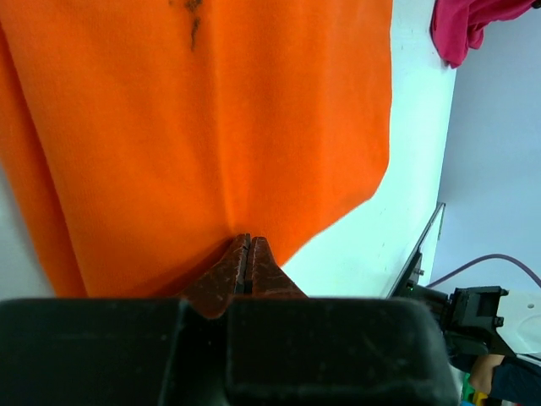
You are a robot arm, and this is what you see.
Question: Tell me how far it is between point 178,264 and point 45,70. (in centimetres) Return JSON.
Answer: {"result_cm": 6.7}

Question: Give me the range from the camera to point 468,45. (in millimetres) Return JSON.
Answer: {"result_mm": 477}

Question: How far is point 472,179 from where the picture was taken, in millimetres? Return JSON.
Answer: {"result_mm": 657}

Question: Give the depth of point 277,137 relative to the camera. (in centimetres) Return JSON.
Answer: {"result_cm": 14.0}

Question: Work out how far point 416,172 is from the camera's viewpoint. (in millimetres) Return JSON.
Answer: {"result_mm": 451}

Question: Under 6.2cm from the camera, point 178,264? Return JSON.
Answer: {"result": false}

